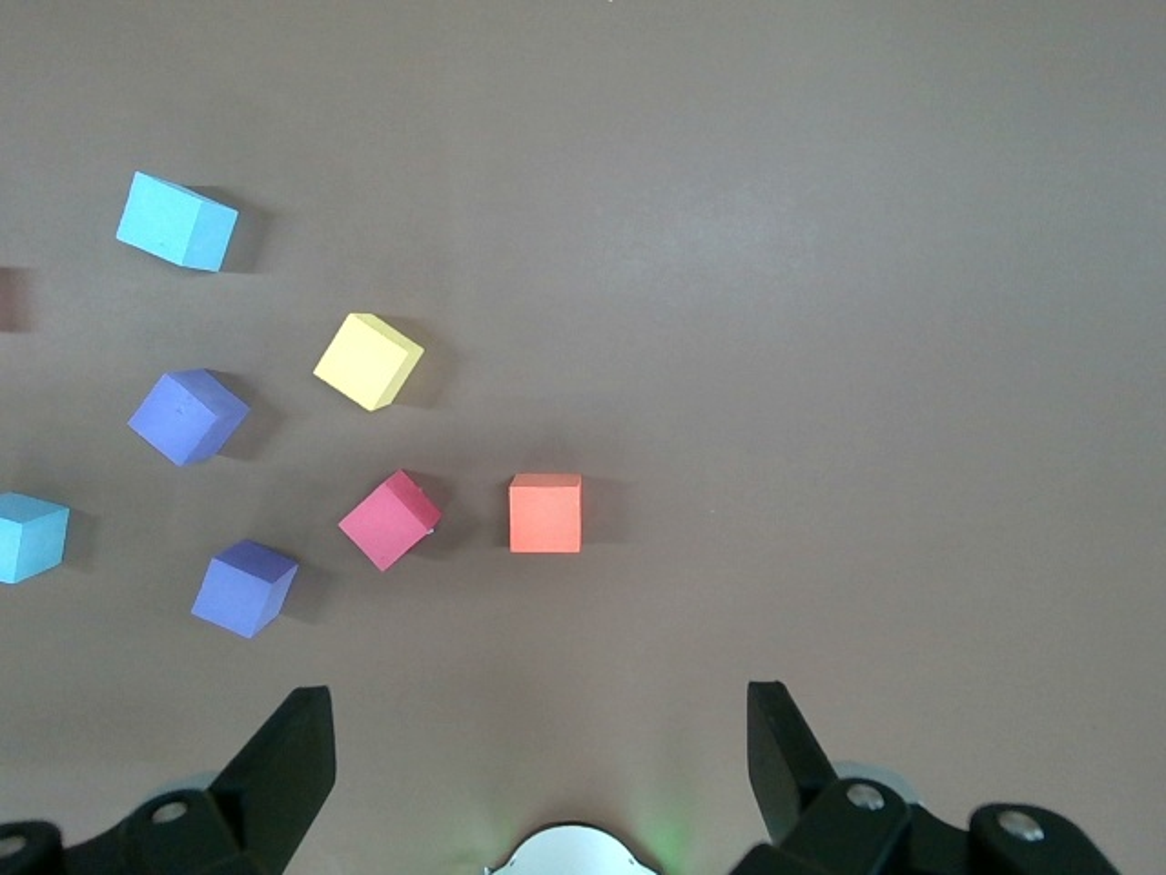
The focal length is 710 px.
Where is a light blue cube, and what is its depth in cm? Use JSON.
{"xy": [179, 226], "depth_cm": 58.4}
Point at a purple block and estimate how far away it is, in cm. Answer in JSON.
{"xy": [248, 575], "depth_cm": 63.7}
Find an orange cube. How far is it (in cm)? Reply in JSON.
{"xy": [543, 500], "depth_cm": 62.4}
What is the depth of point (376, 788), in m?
0.741
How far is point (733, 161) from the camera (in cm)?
62.7
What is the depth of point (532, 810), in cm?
74.0
